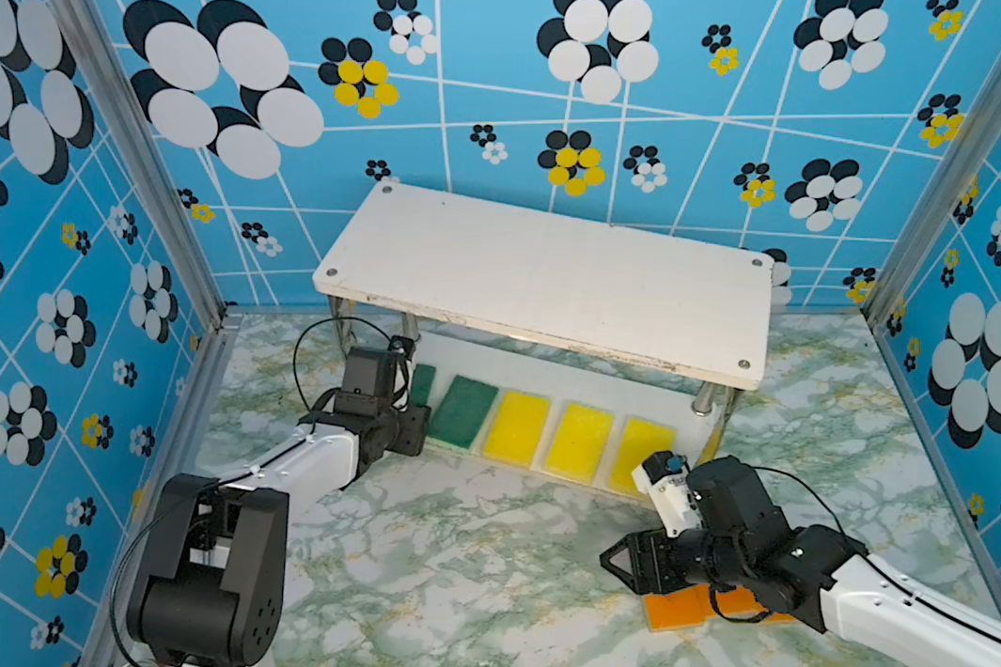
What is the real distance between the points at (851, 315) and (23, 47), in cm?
127.3
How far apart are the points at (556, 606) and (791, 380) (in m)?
0.552
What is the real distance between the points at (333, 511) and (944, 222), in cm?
102.8
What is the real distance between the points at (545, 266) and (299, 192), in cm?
50.2
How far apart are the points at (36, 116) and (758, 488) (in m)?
0.905
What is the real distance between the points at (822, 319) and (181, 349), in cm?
111.3
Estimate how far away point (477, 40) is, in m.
0.916
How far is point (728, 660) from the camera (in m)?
0.852
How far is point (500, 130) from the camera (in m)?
1.008
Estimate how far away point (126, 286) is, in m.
1.013
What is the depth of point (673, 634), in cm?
87.4
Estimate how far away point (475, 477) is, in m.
1.015
